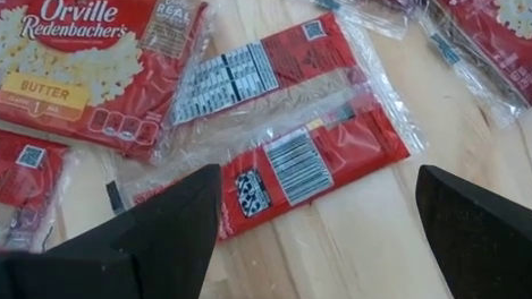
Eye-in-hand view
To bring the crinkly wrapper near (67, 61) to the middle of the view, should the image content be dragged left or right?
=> right
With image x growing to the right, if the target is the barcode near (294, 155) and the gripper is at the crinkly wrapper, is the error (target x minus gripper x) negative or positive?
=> positive
